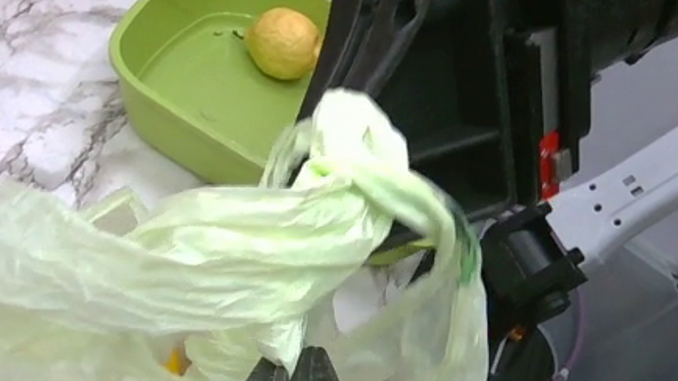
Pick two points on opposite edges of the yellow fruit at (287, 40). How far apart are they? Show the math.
Physical size: about 7.4 cm
Edge pixels: (259, 69), (309, 19)
Size in the image = sqrt((309 - 259)^2 + (69 - 19)^2) = 71 px
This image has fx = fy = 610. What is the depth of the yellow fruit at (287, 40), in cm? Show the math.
Distance from the camera = focal length * physical size / size in the image = 610 * 7.4 / 71 = 63.6 cm
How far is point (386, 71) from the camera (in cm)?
16.1
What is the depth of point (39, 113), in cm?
54.9
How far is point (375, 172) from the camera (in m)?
0.147
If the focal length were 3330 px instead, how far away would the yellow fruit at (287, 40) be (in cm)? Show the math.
Distance from the camera = focal length * physical size / size in the image = 3330 * 7.4 / 71 = 347.1 cm
